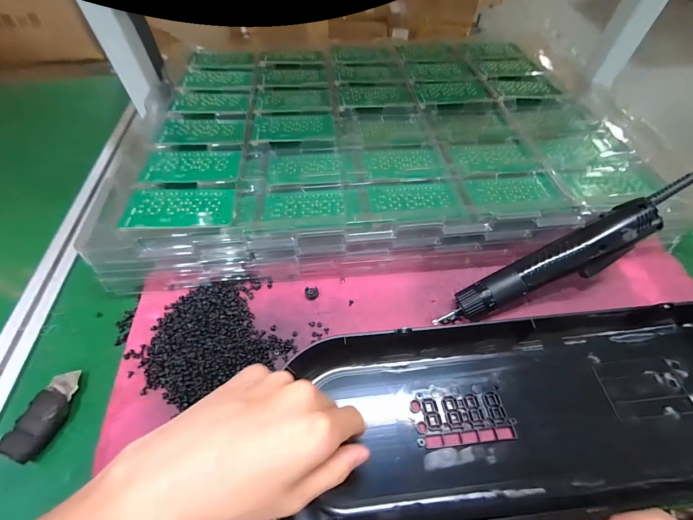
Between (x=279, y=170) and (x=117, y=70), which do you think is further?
(x=117, y=70)

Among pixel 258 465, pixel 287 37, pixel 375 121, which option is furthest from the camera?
pixel 287 37

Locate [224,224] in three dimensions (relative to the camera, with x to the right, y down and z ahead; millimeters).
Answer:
(-123, -36, 325)

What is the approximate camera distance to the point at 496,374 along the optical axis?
30.7cm

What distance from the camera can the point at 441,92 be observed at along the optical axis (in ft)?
1.577

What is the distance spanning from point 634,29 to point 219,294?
0.685m

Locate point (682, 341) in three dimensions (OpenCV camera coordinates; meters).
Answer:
(0.335, 0.081, 0.321)

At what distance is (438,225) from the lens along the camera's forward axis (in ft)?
1.068

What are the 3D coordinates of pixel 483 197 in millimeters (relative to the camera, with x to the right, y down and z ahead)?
(156, -71, 368)

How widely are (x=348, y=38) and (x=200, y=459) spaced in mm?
2204

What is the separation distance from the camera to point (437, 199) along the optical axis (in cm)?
36.7

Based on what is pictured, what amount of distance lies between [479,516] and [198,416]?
0.228 metres

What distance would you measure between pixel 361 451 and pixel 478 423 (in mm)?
124

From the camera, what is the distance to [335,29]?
1839 mm

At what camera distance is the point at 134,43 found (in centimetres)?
45.5

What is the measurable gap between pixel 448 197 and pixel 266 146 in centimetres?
23.0

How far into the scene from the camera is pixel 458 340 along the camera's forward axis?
0.322 meters

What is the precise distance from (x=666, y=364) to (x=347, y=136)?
42.4 centimetres

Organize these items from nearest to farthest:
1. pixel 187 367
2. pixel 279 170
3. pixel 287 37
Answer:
pixel 187 367
pixel 279 170
pixel 287 37

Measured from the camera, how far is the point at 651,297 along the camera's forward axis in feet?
1.164

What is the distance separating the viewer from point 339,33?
1861mm

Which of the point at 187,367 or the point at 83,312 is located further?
the point at 83,312

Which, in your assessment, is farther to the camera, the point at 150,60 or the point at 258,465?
the point at 150,60
